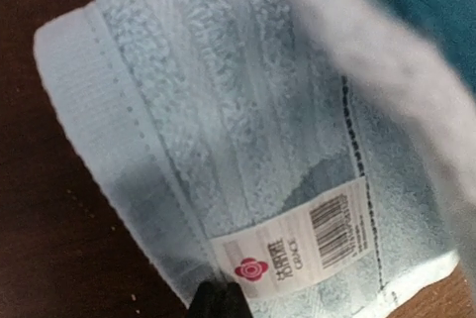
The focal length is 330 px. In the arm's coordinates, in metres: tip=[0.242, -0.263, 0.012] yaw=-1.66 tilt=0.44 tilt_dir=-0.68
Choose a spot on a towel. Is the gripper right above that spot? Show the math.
Towel: at (214, 120)
Going straight down, the gripper lands at: (213, 287)
Error right in the image ≈ -0.003 m
Error up in the image ≈ 0.055 m
Image right, in the arm's axes = (cos(yaw), sin(yaw)) = (cos(-1.66), sin(-1.66)) = (-0.089, -0.996)
Image up, in the arm's axes = (-sin(yaw), cos(yaw)) = (0.996, -0.089)
Move = error right × image right + error up × image up = -0.003 × (-0.089, -0.996) + 0.055 × (0.996, -0.089) = (0.055, -0.002) m
New position = tip + move = (0.242, -0.263) + (0.055, -0.002) = (0.297, -0.265) m
Distance to move = √(0.055² + (-0.002)²) = 0.055 m
Lined up (within 0.02 m)? 0.055 ≥ 0.02, so no
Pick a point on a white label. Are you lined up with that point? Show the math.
White label: at (280, 256)
Going straight down, the gripper lands at: (213, 287)
Error right in the image ≈ 0.018 m
Error up in the image ≈ 0.014 m
Image right, in the arm's axes = (cos(yaw), sin(yaw)) = (cos(-1.66), sin(-1.66)) = (-0.089, -0.996)
Image up, in the arm's axes = (-sin(yaw), cos(yaw)) = (0.996, -0.089)
Move = error right × image right + error up × image up = 0.018 × (-0.089, -0.996) + 0.014 × (0.996, -0.089) = (0.012, -0.019) m
New position = tip + move = (0.242, -0.263) + (0.012, -0.019) = (0.254, -0.282) m
Distance to move = √(0.012² + (-0.019)²) = 0.022 m
Lined up (within 0.02 m)? 0.022 ≥ 0.02, so no
